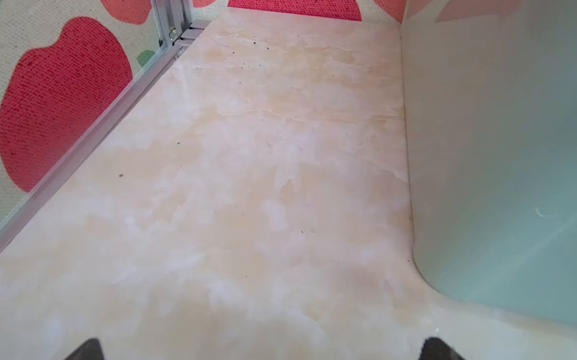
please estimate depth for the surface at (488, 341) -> It's roughly 17.1cm from the lens.
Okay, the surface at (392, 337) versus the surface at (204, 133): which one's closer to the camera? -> Going with the surface at (392, 337).
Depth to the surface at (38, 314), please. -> 16.7cm or so.
